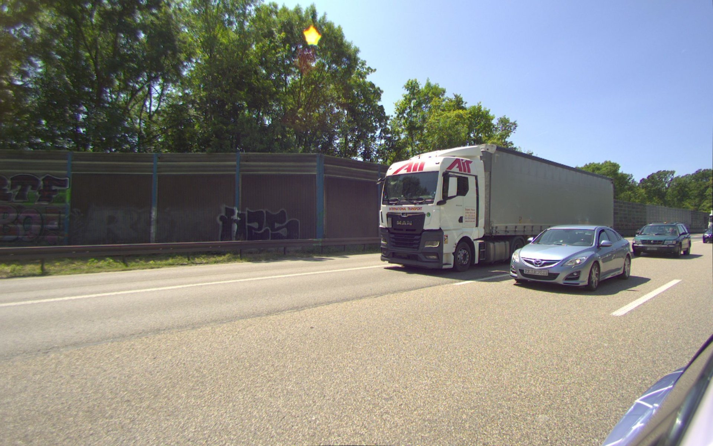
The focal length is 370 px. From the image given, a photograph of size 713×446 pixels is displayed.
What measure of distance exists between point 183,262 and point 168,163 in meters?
7.59

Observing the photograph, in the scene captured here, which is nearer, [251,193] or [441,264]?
[441,264]

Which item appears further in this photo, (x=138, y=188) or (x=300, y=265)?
(x=138, y=188)

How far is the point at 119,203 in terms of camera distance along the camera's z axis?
58.4 feet

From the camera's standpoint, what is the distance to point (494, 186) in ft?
40.4

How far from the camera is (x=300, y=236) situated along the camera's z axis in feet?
60.1

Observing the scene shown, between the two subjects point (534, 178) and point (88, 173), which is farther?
point (88, 173)

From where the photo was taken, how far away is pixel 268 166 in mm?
18478

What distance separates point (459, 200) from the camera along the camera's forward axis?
437 inches

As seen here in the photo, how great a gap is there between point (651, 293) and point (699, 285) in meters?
2.35

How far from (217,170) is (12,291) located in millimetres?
11239

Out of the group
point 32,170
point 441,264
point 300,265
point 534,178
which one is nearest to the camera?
point 441,264

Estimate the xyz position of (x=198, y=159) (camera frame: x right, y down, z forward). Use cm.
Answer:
(-758, -284, 1824)

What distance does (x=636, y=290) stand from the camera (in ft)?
26.9

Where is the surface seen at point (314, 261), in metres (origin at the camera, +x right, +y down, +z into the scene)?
(-1.41, 1.55, 14.10)

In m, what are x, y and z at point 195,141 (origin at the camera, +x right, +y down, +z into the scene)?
(-7.96, -3.79, 18.79)

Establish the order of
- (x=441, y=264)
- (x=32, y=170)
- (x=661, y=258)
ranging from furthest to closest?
(x=32, y=170), (x=661, y=258), (x=441, y=264)

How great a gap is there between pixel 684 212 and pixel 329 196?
8813 centimetres

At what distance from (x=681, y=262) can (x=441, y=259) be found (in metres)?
10.6

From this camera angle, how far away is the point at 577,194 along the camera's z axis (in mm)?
17041

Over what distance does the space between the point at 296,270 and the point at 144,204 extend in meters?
11.0

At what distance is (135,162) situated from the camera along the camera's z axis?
18.0 m

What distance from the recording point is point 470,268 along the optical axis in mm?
11926
